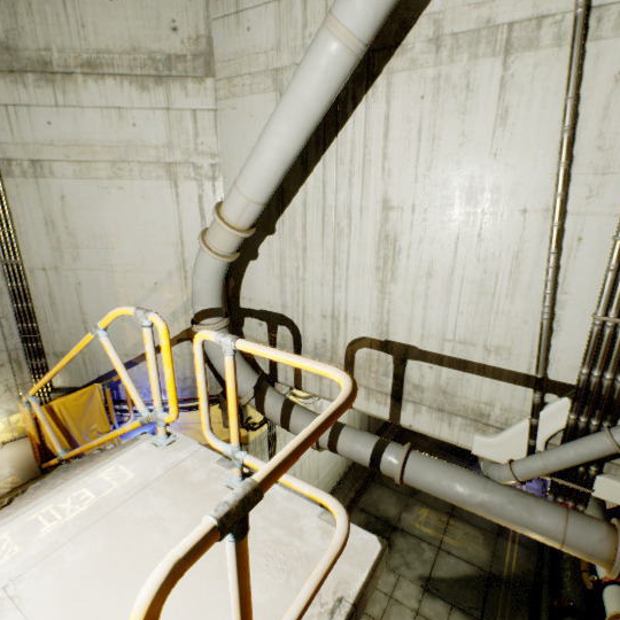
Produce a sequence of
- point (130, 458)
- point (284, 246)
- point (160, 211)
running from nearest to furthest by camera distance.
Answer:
point (130, 458), point (284, 246), point (160, 211)

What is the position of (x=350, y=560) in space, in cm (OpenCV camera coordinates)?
(28, 168, 244)

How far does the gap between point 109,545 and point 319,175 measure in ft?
16.0

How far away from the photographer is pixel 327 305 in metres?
5.97

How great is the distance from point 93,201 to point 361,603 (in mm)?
7053

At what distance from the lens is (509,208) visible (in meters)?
4.21

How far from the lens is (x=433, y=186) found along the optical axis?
4.62 meters

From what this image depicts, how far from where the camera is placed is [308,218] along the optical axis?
576 cm

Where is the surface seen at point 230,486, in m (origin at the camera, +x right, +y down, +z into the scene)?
(-0.65, 1.45, 3.03)

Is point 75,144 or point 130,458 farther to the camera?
point 75,144

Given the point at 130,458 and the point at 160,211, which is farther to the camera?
the point at 160,211

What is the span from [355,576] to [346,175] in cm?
464

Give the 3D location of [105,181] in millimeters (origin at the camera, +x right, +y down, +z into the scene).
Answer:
(-3551, -2224, 6499)

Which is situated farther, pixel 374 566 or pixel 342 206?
pixel 342 206

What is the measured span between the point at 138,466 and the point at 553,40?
571cm

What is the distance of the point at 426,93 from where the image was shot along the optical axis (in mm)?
4395

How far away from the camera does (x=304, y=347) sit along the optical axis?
6467 mm

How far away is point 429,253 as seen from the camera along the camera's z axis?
485cm

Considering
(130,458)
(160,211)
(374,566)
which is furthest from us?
(160,211)

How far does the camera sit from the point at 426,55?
429 centimetres

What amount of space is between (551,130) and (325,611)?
186 inches

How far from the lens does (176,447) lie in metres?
3.54

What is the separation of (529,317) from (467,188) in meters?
1.73
